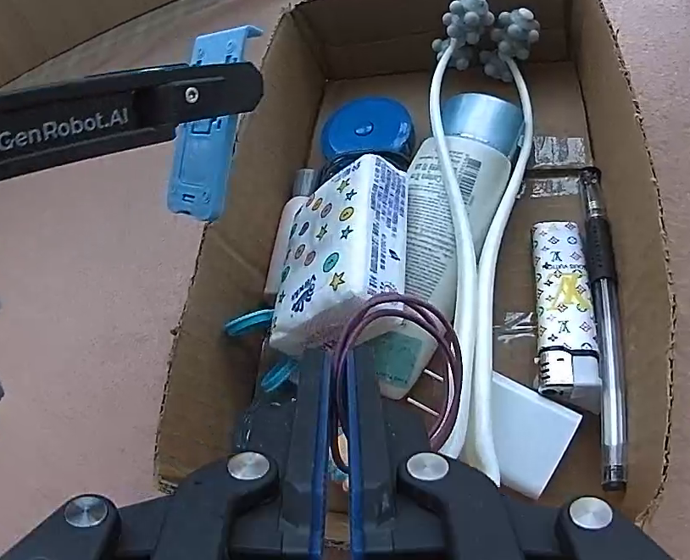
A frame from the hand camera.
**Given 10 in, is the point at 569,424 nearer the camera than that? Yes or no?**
yes

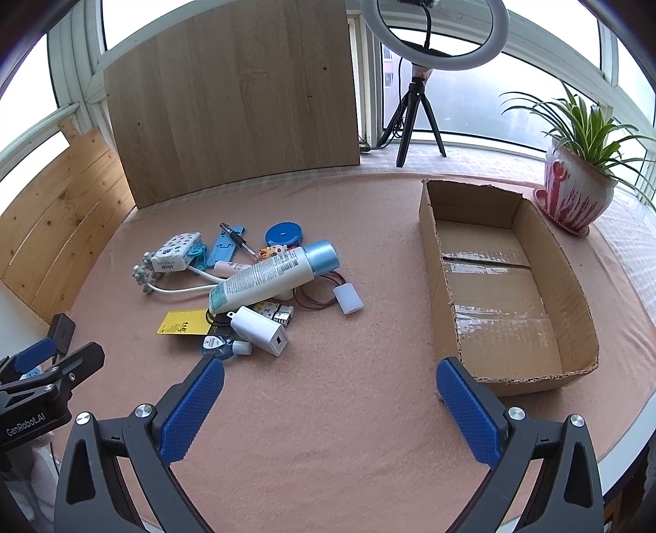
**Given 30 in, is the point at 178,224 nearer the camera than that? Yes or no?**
yes

